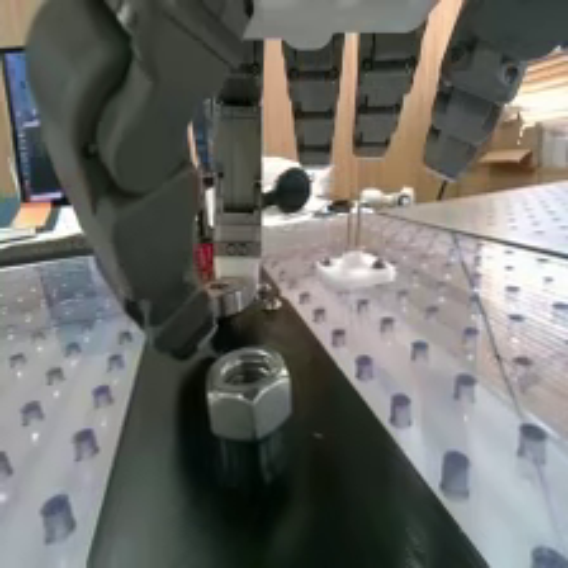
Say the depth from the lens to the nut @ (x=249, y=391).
Looks like 0.074 meters.
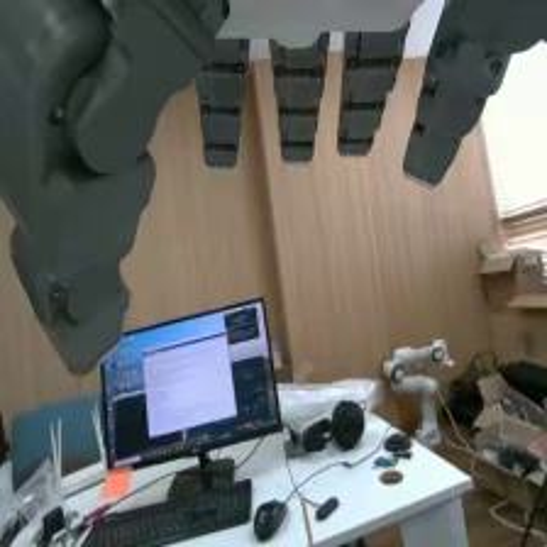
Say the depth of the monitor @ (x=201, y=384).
Looks like 1.048 meters.
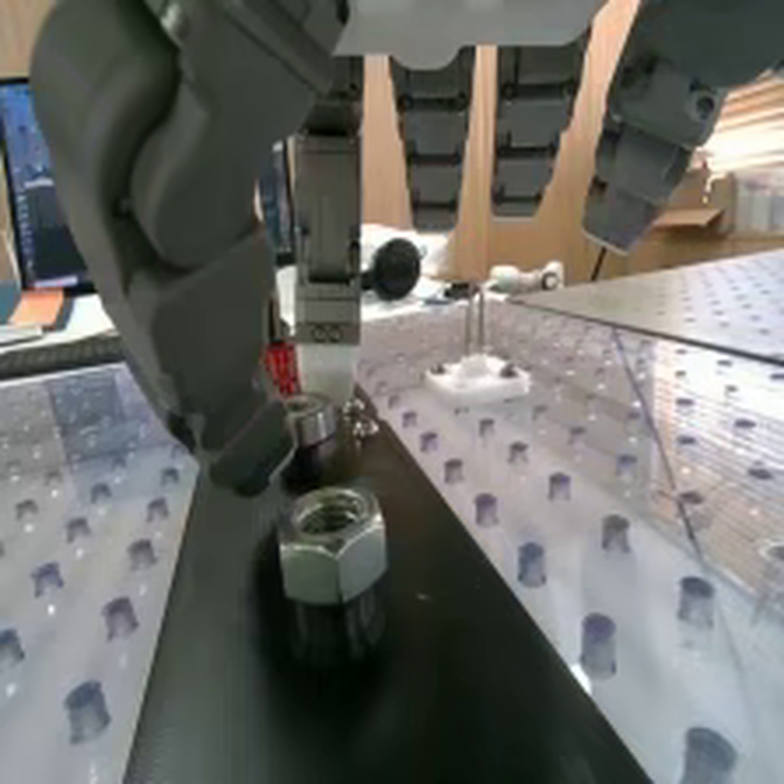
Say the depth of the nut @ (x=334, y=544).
Looks like 0.081 meters.
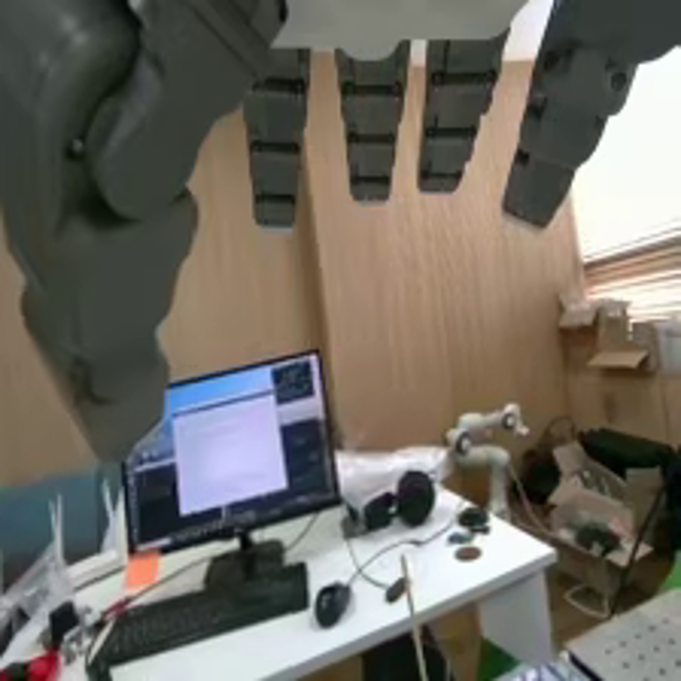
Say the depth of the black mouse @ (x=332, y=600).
Looks like 0.819 meters.
